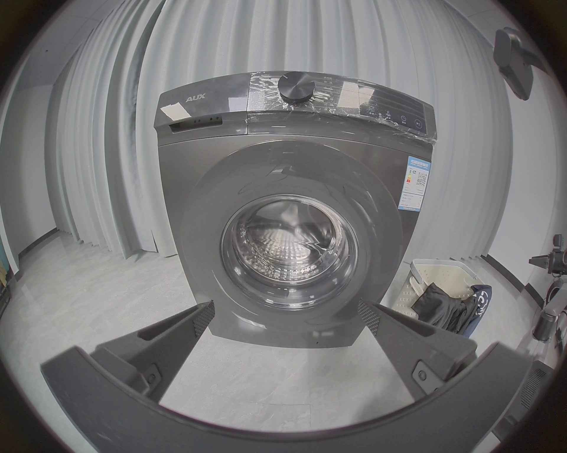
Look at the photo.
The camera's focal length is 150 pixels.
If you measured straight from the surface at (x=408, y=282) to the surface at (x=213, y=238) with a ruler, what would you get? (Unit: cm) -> 72.2 centimetres.
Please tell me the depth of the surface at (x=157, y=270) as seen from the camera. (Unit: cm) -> 86.0 centimetres.
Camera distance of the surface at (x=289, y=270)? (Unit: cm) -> 51.2 centimetres.
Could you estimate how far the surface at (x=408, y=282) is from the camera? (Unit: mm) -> 506 millimetres.
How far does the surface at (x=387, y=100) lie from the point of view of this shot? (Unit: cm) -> 19.0 centimetres.
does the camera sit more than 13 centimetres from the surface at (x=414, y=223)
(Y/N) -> Y.
